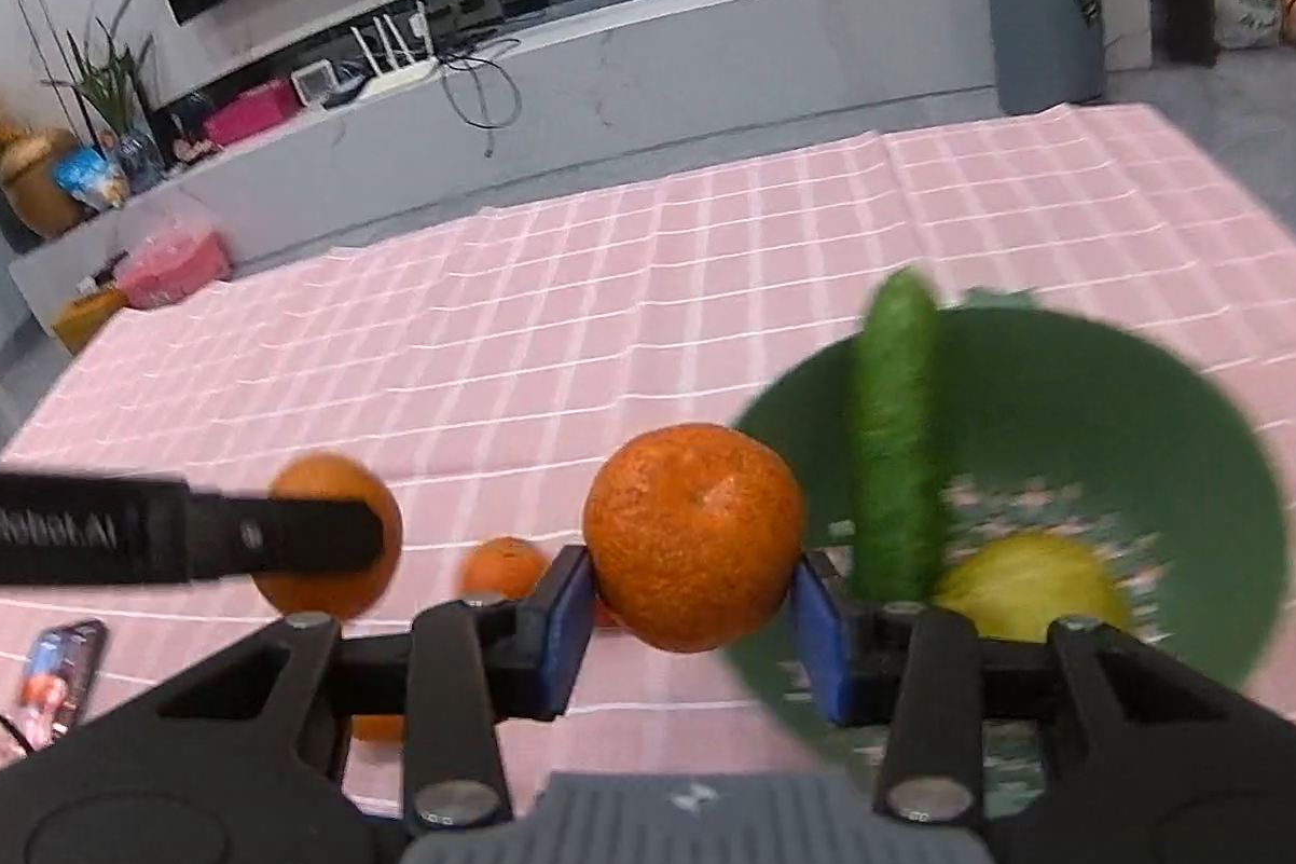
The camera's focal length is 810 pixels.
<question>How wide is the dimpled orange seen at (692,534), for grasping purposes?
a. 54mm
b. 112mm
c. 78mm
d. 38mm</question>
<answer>d</answer>
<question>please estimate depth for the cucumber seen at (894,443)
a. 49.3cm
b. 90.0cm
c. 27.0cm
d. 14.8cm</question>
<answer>c</answer>
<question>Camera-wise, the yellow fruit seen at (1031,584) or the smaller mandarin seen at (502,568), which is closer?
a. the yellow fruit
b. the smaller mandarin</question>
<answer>a</answer>
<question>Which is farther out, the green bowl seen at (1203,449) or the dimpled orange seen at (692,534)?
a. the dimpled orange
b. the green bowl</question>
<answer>b</answer>
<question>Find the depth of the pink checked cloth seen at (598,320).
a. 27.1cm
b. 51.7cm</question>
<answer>b</answer>
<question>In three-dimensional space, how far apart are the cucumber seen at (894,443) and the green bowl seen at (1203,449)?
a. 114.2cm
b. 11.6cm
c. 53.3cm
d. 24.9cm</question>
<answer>b</answer>
